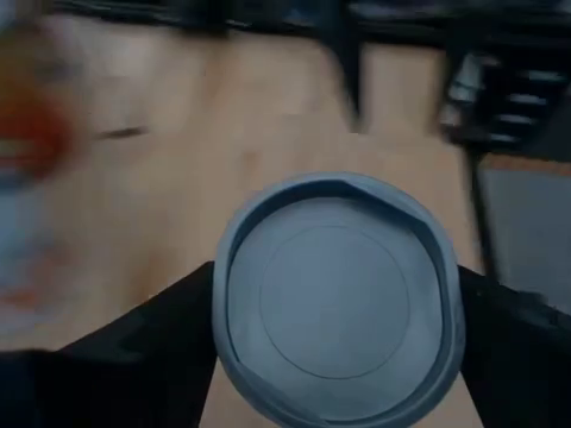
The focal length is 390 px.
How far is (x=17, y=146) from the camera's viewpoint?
0.757ft

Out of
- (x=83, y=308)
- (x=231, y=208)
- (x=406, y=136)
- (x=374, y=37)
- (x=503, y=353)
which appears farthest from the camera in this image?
(x=374, y=37)

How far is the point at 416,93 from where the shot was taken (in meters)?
0.53

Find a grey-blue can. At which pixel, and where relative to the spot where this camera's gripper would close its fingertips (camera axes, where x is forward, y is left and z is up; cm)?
(337, 312), offset (-1.5, 0.3, -0.4)

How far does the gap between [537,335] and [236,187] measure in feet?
1.26

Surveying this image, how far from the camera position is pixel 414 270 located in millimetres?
96

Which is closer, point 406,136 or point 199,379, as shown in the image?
point 199,379

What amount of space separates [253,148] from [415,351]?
39.5cm

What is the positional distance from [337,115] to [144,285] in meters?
0.31

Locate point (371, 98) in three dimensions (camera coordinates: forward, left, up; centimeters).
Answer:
(51.8, -11.7, 15.7)

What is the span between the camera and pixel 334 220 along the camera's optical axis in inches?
4.03

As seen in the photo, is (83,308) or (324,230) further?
(83,308)

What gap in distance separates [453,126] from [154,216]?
38.1cm

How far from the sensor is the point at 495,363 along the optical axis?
0.251ft

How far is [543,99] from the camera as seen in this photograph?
604 millimetres

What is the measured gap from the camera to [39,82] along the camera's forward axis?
0.767 feet

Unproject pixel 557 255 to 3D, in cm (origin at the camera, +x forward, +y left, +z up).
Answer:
(130.3, -95.9, -14.5)

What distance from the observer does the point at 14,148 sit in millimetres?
230
